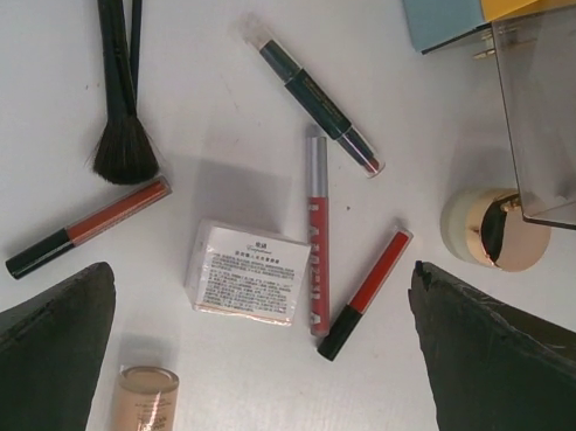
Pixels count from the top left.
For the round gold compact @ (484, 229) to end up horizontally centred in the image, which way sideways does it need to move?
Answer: Left.
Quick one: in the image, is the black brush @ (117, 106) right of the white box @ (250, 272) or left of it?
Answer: Left.
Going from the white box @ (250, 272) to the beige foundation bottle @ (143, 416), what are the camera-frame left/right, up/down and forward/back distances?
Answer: Left by 2.4 inches, down by 3.3 inches, forward by 0.5 inches.
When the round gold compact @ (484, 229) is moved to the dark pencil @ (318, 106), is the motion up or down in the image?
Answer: Up.
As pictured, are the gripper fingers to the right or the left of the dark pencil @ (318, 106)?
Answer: Left.
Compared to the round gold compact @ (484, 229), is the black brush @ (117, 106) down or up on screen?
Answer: Up.
